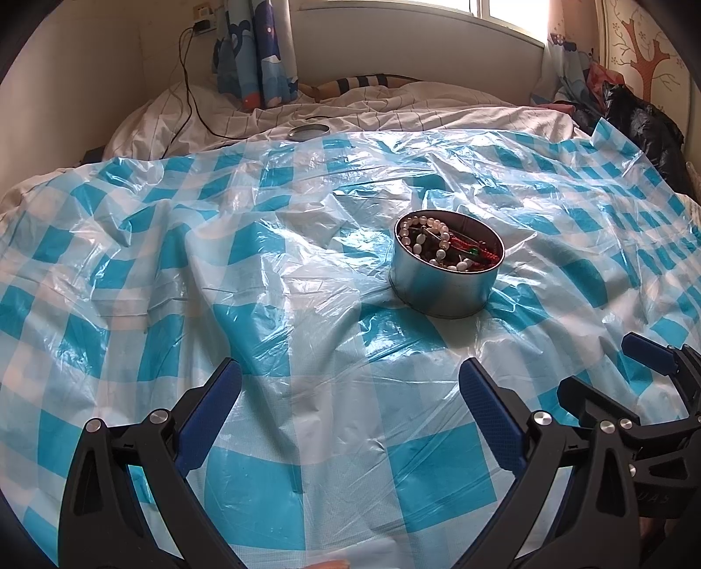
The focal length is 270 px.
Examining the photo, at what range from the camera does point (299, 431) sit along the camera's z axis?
0.14m

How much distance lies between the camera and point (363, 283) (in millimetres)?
229

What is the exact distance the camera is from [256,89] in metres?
0.61

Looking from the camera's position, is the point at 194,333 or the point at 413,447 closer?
the point at 413,447

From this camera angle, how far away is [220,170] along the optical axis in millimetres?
443

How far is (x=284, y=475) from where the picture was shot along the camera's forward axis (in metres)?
0.13

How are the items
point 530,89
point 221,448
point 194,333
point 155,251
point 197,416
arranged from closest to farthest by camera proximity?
1. point 197,416
2. point 221,448
3. point 194,333
4. point 155,251
5. point 530,89

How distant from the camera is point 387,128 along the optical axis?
58.2 cm

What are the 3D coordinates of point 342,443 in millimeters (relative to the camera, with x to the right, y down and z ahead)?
(-3, 91, 137)

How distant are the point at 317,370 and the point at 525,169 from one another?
0.53 meters

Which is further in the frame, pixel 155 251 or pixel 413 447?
pixel 155 251

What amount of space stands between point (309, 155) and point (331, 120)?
239mm

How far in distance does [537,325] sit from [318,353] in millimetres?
175

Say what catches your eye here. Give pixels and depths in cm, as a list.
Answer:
- small lid (308, 130): 57.7 cm
- round metal tin (443, 289): 19.6 cm
- checked plastic sheet (272, 307): 19.2 cm

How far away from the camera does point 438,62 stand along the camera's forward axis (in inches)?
29.35

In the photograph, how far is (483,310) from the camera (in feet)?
0.69

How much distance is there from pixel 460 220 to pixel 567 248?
135 mm

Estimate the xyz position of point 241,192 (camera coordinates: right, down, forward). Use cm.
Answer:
(-16.4, -14.2, 37.2)
